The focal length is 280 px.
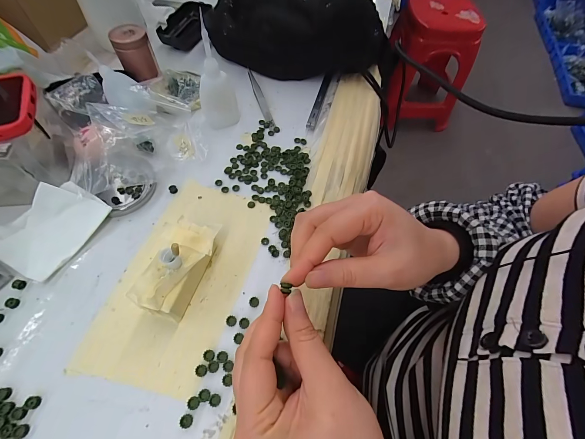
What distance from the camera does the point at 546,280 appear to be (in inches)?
7.05

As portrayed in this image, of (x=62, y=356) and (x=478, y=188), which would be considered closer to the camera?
(x=62, y=356)

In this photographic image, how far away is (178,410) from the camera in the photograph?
0.712ft

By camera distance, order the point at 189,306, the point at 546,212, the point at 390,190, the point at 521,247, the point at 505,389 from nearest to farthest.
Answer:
the point at 505,389
the point at 521,247
the point at 189,306
the point at 546,212
the point at 390,190

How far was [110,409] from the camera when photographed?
217 millimetres

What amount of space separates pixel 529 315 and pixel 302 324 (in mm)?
139

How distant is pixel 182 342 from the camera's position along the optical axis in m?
0.242

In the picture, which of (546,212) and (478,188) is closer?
(546,212)

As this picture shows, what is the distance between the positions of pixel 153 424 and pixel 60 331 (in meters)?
0.114

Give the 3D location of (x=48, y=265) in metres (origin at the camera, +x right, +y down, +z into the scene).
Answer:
(-0.228, 0.043, 0.267)

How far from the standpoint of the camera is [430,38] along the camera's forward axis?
1199 mm

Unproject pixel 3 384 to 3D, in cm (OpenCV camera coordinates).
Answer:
(-22.4, 12.8, 22.1)

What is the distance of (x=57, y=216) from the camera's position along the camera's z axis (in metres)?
0.281

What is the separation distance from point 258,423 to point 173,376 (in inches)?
4.62

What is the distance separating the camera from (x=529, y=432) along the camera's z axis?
0.138 m

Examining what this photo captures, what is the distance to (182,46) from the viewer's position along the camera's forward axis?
44.4 cm

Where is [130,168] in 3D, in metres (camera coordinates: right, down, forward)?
(-0.185, -0.058, 0.326)

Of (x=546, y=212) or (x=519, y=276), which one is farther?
(x=546, y=212)

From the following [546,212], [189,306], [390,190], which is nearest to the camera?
[189,306]

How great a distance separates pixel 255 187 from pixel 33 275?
223 mm

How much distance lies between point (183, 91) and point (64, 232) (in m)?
0.226

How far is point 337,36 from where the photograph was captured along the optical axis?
14.53 inches

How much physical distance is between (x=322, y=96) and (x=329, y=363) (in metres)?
0.355
